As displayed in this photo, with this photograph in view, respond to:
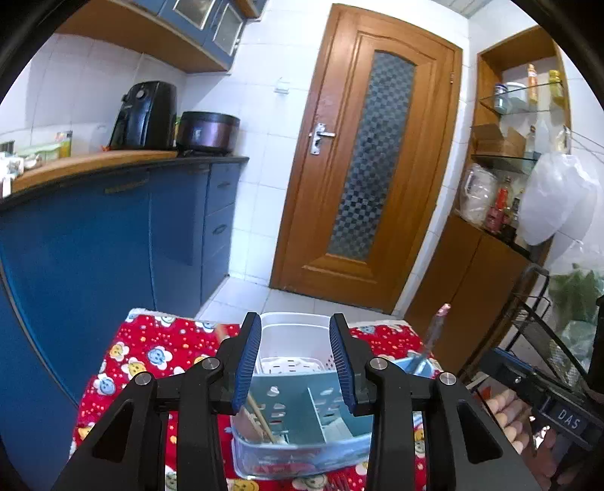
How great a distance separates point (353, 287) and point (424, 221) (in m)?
0.608

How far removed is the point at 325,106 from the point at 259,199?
0.646 m

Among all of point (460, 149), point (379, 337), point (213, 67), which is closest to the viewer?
point (379, 337)

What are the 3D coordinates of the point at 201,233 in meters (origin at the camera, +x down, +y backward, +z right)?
(-0.113, -0.974, -0.425)

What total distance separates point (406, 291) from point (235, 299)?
1.094m

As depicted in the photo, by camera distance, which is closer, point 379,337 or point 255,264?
point 379,337

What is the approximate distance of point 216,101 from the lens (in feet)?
3.559

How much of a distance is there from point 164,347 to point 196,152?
94.0cm

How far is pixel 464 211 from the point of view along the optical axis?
0.945 meters

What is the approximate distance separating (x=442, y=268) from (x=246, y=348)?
4.068 ft

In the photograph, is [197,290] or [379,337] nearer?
[379,337]

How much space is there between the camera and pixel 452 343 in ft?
2.691

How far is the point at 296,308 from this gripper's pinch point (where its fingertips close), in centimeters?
128.9

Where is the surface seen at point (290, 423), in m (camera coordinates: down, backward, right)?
(0.173, -0.203, -0.007)

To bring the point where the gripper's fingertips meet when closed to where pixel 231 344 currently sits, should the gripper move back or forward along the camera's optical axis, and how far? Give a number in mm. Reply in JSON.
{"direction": "back", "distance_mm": 40}

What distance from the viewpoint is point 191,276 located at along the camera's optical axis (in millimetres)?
961

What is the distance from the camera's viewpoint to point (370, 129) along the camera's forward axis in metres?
1.074

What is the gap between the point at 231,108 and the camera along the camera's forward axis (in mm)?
1102

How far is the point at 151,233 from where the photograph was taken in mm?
603

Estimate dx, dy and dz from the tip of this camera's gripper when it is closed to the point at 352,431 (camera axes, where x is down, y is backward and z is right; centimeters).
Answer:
(18.0, -9.6, 6.9)

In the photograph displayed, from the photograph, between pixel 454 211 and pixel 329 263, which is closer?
pixel 454 211

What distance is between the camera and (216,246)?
119.0 cm

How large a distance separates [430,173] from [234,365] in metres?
1.413

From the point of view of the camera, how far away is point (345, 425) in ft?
0.770

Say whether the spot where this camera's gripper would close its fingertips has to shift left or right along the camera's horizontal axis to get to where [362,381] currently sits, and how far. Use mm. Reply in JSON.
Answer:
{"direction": "right", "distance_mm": 23}

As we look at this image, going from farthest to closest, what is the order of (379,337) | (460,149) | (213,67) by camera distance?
1. (460,149)
2. (213,67)
3. (379,337)

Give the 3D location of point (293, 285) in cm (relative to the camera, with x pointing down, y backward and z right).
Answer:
(16.8, -148.1, -2.4)
